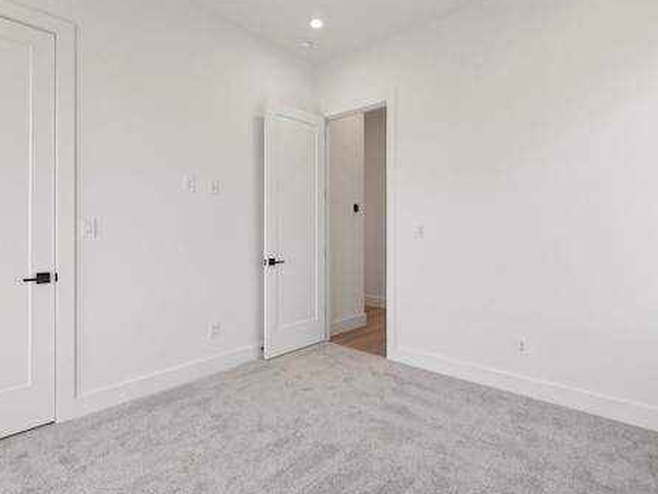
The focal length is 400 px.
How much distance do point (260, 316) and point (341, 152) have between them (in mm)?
2046

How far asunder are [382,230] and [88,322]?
413cm

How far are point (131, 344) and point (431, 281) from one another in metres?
2.24

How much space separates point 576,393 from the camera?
263 centimetres

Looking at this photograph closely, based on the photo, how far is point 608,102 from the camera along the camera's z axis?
7.89 feet

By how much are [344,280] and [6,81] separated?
133 inches

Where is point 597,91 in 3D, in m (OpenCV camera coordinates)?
(1.63, -0.95, 2.44)

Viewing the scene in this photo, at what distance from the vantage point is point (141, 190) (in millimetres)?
2685

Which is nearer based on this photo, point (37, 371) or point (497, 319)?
point (37, 371)

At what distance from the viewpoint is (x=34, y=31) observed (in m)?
2.16

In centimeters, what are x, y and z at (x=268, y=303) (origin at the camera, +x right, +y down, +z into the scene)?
(-52, 47, 345)

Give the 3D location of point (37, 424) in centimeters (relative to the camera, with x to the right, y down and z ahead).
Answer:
(-166, 100, 230)

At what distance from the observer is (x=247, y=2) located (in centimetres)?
287

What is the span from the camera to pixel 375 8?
9.64 feet

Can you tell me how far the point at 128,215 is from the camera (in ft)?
8.61

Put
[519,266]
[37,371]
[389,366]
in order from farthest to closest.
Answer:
[389,366], [519,266], [37,371]

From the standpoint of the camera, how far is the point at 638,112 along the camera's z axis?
2319 millimetres

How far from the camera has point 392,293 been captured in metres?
3.48

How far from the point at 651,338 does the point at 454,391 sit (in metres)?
1.19

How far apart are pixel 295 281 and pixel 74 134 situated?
6.88ft

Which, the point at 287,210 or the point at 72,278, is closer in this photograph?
the point at 72,278

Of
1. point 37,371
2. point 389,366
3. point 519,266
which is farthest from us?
point 389,366
